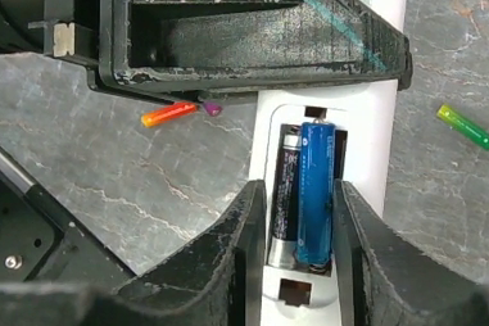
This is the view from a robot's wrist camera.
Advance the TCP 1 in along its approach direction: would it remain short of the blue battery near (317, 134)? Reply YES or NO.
NO.
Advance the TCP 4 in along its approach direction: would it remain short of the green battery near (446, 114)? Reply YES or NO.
YES.
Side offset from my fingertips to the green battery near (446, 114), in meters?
0.100 m right.
